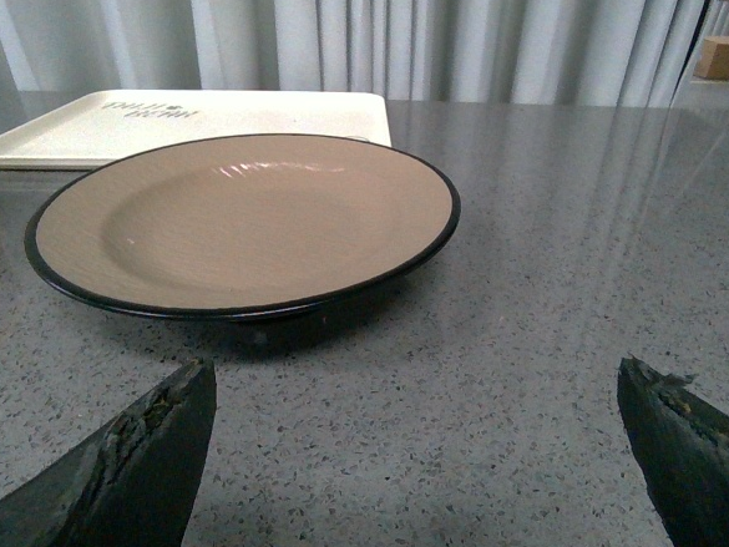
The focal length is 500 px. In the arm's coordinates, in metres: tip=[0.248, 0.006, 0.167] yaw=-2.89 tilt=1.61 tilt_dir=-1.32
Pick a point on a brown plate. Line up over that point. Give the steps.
Brown plate: pixel (242, 218)
Spot straight below the gripper: below the picture
Error right in the picture ≈ -0.089 m
Error up in the picture ≈ 0.217 m
Picture right, in the arm's axes = (cos(yaw), sin(yaw)) = (cos(-2.89), sin(-2.89)) = (-0.969, -0.249)
Picture up, in the arm's axes = (-sin(yaw), cos(yaw)) = (0.249, -0.969)
Move = error right × picture right + error up × picture up = -0.089 × (-0.969, -0.249) + 0.217 × (0.249, -0.969) = (0.140, -0.188) m
New position = tip + move = (0.248, 0.006) + (0.140, -0.188) = (0.388, -0.182) m
Distance to move = √(0.140² + (-0.188)²) = 0.234 m
Lined up to begin with (within 0.02 m)? 0.234 ≥ 0.02, so no
